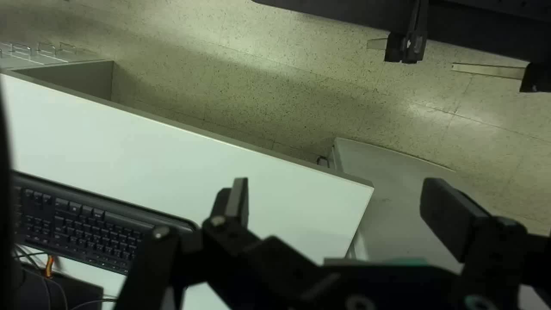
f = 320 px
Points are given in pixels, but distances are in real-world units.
Calculate the distance from point (181, 85) to point (444, 128).
=> 4 feet
From where this photo was taken, how far away is point (444, 128)?
=> 4 feet
How far does the camera sit from point (181, 85)?
=> 5 feet
Give me the range from the camera to point (347, 221).
=> 2 feet
Range to point (281, 145)?
=> 5 feet
Point (281, 145) from point (347, 221), distance?
=> 3 feet
How far away from the viewer does point (246, 53) sit?
=> 4 feet
Is it more than 2 feet from the camera to point (288, 44)? (Y/N)
=> Y
